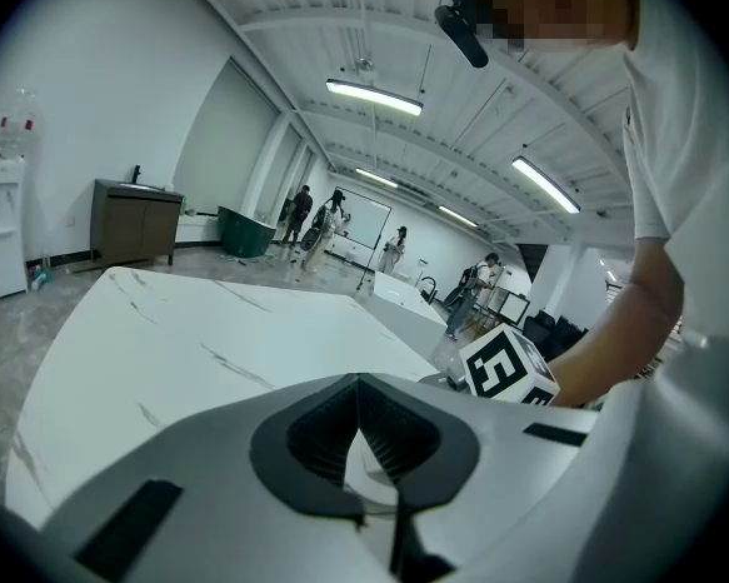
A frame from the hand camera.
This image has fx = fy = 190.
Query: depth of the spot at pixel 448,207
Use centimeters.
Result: 183.7 cm
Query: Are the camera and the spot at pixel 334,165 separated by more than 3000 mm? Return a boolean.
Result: false
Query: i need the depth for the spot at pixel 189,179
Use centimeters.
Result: 83.4 cm
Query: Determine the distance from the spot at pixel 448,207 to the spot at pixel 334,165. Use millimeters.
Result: 1314 mm
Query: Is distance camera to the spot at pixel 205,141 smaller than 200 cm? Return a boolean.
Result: true
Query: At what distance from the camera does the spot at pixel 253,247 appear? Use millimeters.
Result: 1412 mm
